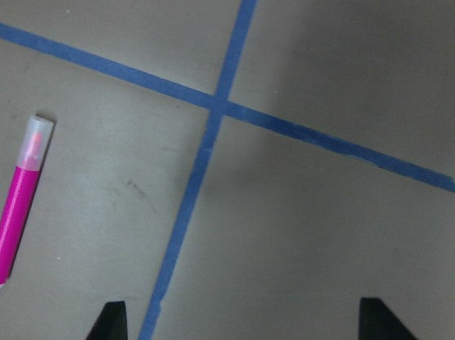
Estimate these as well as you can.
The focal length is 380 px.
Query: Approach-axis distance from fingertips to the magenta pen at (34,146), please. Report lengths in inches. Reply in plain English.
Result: The axial distance from the jaws to the magenta pen at (34,146) is 4.9 in.
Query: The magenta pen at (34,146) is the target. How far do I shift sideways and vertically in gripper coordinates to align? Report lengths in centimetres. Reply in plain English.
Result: In gripper coordinates, pointing the fingers straight at the magenta pen at (34,146) calls for a shift of 14.2 cm to the left and 6.3 cm up.
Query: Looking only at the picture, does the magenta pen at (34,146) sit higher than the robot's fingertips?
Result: Yes.
